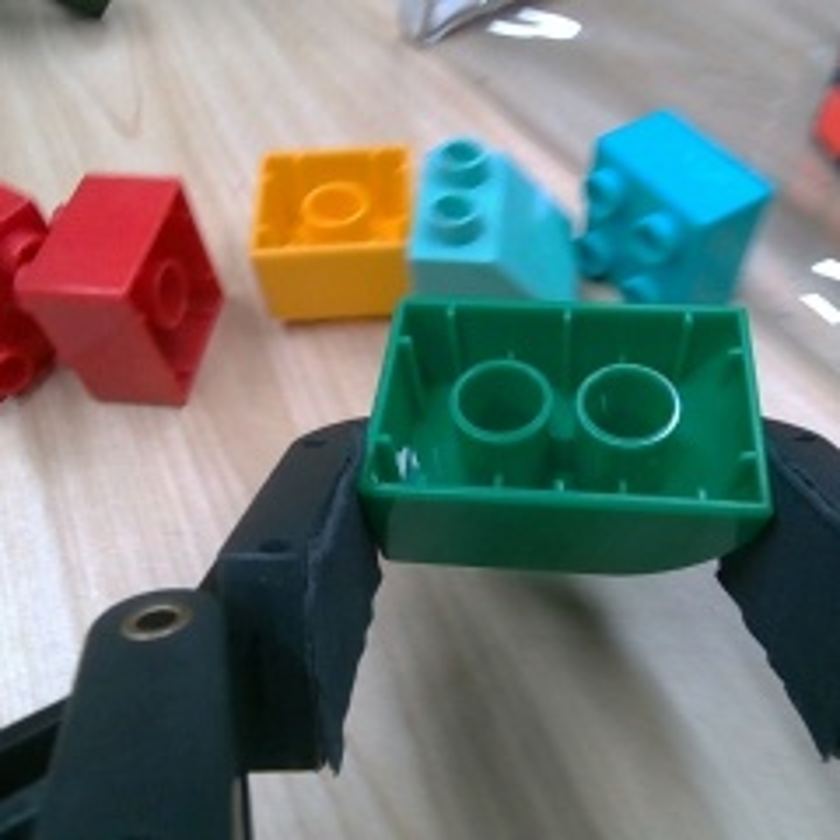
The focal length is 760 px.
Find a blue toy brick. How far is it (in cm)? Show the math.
Position in the image: (677, 197)
Opposite edges: (586, 181), (745, 244)
Size in the image = √((745 − 586)² + (244 − 181)²) = 171 px
True size ≈ 3.4 cm
Distance = focal length × true size ÷ size in the image = 760 × 3.4 ÷ 171 = 15.1 cm
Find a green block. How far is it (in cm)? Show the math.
Position in the image: (610, 411)
Opposite edges: (370, 431), (762, 443)
Size in the image = √((762 − 370)² + (443 − 431)²) = 392 px
True size ≈ 4.4 cm
Distance = focal length × true size ÷ size in the image = 760 × 4.4 ÷ 392 = 8.5 cm
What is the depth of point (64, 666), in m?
0.122
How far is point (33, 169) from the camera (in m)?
0.194
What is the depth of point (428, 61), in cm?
22.4
